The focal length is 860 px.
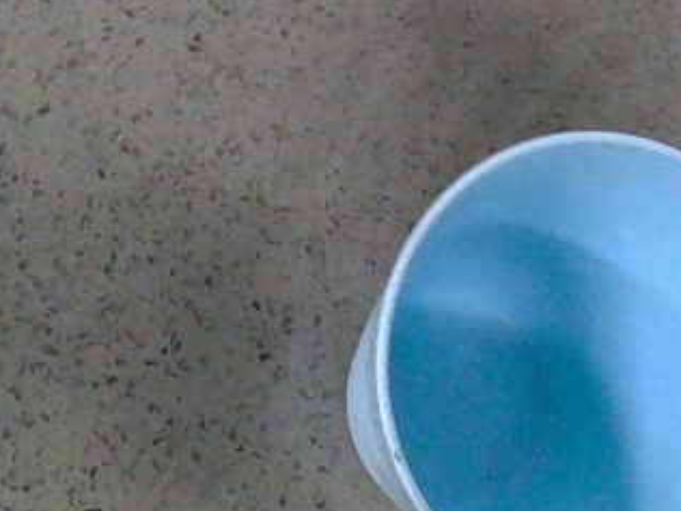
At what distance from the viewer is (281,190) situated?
0.210 metres

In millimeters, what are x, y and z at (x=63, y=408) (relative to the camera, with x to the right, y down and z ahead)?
(-60, 33, 187)

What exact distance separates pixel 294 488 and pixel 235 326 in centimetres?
3.9

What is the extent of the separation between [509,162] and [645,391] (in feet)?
0.224

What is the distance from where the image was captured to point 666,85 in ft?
0.786

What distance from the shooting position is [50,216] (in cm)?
19.8

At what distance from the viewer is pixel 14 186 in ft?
0.650

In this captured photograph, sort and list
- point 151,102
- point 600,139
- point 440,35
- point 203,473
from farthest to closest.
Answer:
point 440,35 → point 151,102 → point 203,473 → point 600,139

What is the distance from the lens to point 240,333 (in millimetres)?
198

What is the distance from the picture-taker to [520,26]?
0.235m

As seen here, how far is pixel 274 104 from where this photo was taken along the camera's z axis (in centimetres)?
21.5

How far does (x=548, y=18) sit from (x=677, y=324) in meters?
0.111

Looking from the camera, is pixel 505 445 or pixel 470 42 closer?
pixel 505 445

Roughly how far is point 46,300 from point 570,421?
12.4 centimetres

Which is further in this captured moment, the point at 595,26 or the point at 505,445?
the point at 595,26

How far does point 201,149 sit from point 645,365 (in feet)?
0.369

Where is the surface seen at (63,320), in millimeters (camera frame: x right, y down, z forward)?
(-61, 15, 192)

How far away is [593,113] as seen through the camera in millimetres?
232

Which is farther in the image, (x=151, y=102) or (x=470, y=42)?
(x=470, y=42)

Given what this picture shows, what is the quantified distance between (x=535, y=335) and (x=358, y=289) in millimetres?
44

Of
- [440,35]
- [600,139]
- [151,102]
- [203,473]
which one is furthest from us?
[440,35]

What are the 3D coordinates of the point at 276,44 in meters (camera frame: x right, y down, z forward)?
(-0.015, -0.052, 0.219)

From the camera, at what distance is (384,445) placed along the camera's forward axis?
0.409 feet
